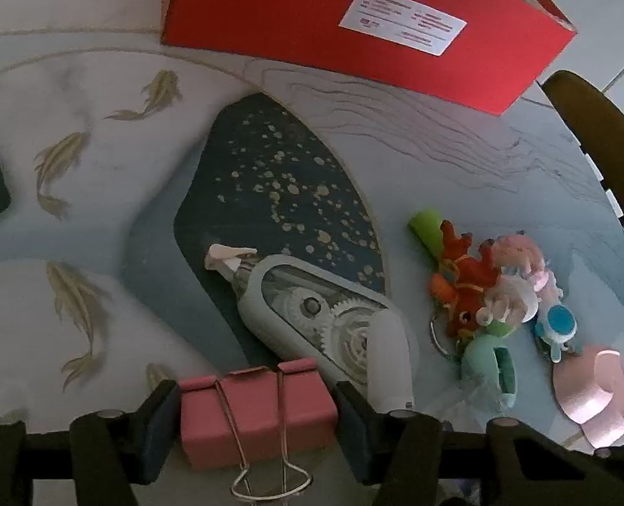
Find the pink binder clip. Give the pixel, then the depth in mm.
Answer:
[257,420], 133 mm

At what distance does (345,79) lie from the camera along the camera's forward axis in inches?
11.94

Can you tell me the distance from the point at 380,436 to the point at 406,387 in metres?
0.07

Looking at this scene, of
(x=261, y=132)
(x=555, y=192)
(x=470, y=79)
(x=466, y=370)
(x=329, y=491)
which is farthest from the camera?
(x=555, y=192)

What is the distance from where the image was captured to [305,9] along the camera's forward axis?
0.25 metres

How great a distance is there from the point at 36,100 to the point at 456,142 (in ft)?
0.88

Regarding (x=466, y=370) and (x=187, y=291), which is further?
(x=466, y=370)

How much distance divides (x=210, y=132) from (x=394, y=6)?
136 mm

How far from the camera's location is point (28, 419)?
13.4 centimetres

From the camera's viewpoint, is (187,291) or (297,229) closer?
(187,291)

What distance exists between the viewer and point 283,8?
246mm

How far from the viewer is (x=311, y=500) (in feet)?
0.53

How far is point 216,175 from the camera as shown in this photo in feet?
0.72

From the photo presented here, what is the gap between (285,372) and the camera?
149 mm

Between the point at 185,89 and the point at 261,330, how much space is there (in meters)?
0.14

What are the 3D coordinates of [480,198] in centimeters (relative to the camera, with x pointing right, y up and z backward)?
(11.2, 3.6, -29.8)

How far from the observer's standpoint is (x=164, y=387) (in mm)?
132

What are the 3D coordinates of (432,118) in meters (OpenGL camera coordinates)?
(0.087, 0.096, -0.322)

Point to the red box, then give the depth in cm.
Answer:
(355, 29), 26.8 cm
